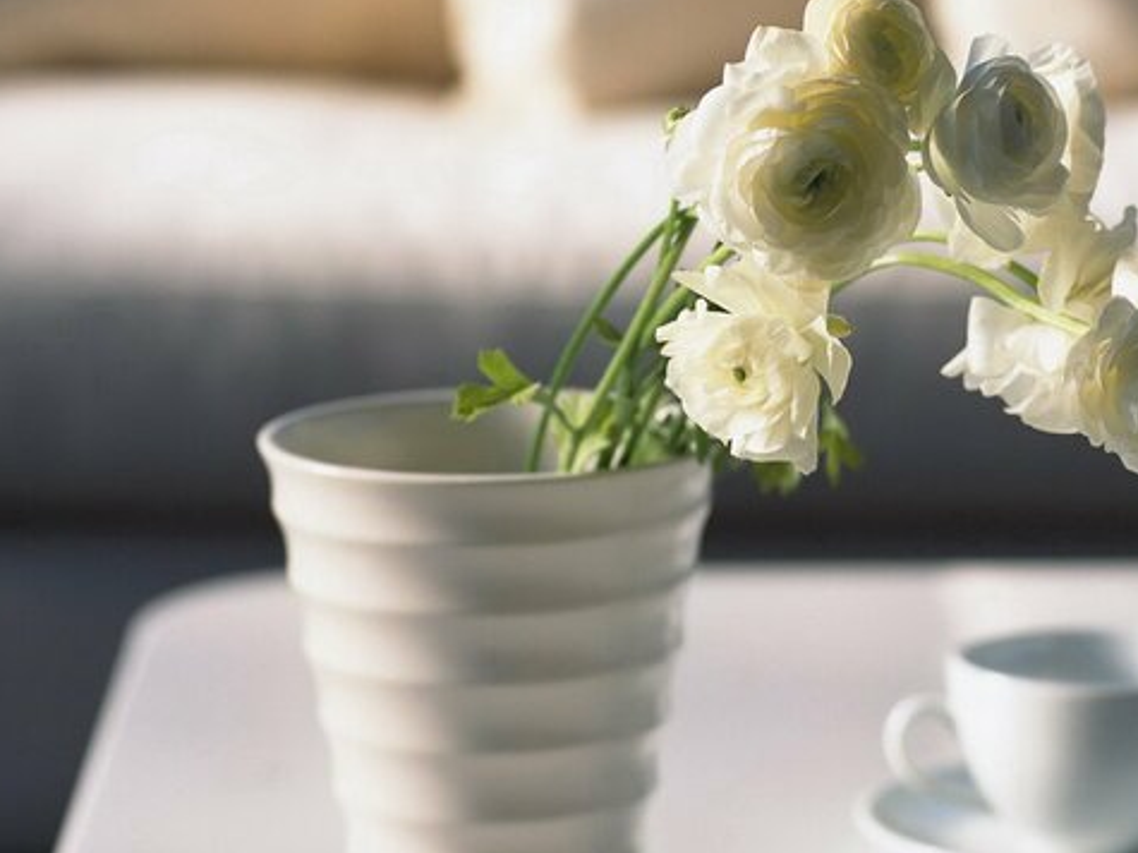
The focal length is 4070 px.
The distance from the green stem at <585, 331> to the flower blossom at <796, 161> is 143 mm.
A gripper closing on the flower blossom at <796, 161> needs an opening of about 61 mm.
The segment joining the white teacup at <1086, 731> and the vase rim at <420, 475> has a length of 244 mm.
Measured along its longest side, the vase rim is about 130 mm.
